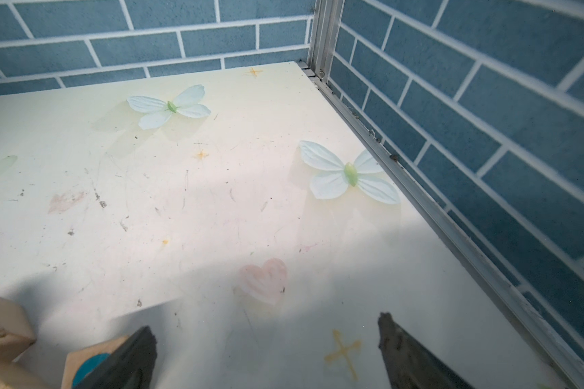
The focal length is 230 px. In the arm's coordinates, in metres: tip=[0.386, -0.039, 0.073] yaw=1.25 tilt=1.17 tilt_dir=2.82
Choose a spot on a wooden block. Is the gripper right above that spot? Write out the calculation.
Wooden block: pixel (5, 336)
Where the gripper would land: (260, 356)
Offset right in the picture ~ -0.144 m
Offset up in the picture ~ 0.004 m
Picture right, in the arm's axes = (cos(yaw), sin(yaw)) = (cos(1.25), sin(1.25)) = (0.315, 0.949)
Picture up, in the arm's axes = (-sin(yaw), cos(yaw)) = (-0.949, 0.315)
Move = offset right * picture right + offset up * picture up = -0.144 * (0.315, 0.949) + 0.004 * (-0.949, 0.315) = (-0.049, -0.135) m
Goal = tip + move = (0.386, -0.039) + (-0.049, -0.135) = (0.337, -0.174) m
Length of the move = sqrt((-0.049)**2 + (-0.135)**2) = 0.144 m
Lined up (within 0.02 m)? 0.144 >= 0.02, so no
